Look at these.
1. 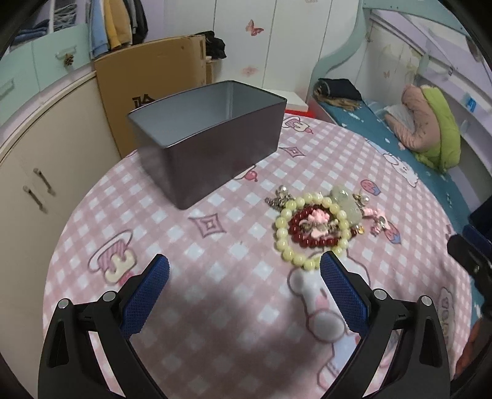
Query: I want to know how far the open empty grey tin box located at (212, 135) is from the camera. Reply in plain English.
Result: Looks like 13 centimeters.
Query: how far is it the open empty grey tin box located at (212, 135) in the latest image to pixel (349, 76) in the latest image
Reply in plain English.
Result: I'd say 169 centimeters.
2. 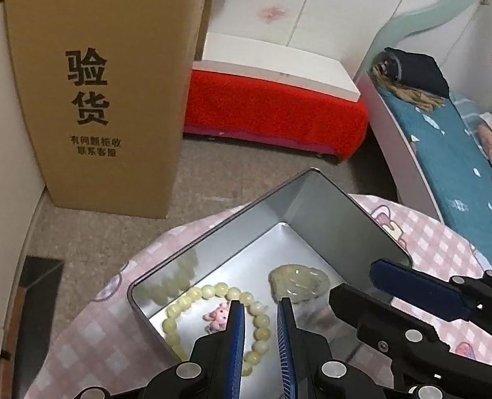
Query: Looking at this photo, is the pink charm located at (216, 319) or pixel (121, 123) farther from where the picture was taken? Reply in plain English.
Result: Pixel (121, 123) is the farther one.
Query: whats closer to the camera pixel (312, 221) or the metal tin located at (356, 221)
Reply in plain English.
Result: The closer one is the metal tin located at (356, 221).
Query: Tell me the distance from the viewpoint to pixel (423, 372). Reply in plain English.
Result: I'd estimate 8 centimeters.
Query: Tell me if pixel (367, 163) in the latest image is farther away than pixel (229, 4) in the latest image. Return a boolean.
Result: true
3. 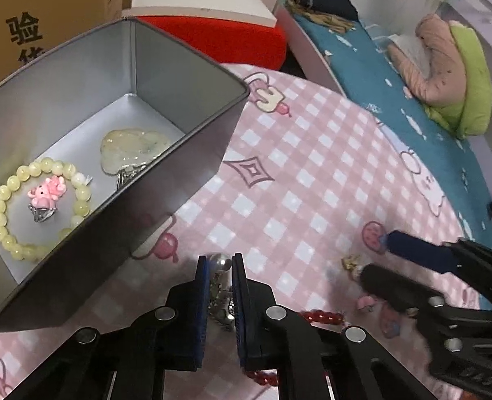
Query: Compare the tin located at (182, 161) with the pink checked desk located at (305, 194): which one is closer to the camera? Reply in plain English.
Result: It looks like the tin is nearer.
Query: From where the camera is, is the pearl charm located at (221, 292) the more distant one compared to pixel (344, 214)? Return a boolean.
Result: false
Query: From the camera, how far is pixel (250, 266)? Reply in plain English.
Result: Depth: 14 centimeters.
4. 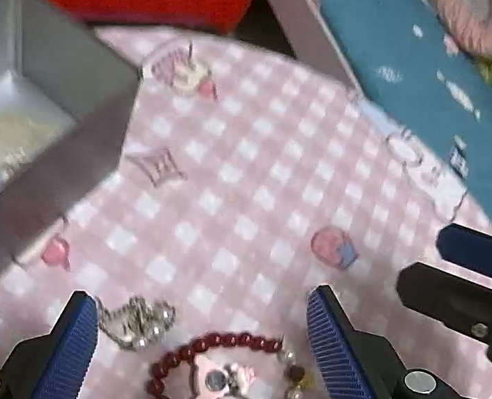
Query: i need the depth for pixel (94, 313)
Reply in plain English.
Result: 11 centimeters, roughly.
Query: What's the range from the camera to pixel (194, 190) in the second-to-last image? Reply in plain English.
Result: It's 14 centimeters away.
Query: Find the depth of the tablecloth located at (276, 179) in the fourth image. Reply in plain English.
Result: Approximately 26 centimeters.
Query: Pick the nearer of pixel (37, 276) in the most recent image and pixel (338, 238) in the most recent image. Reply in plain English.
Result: Pixel (37, 276) in the most recent image.
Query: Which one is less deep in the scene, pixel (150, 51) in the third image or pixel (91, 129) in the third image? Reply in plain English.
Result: Pixel (150, 51) in the third image is nearer.
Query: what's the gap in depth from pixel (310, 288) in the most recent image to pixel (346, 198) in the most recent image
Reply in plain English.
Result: Roughly 4 centimeters.
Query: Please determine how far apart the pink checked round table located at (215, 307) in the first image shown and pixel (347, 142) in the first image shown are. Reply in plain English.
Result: It's about 30 centimeters.
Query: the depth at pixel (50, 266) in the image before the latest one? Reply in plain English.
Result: 6 centimeters.
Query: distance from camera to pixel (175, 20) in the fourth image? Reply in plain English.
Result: I'd say 123 centimeters.
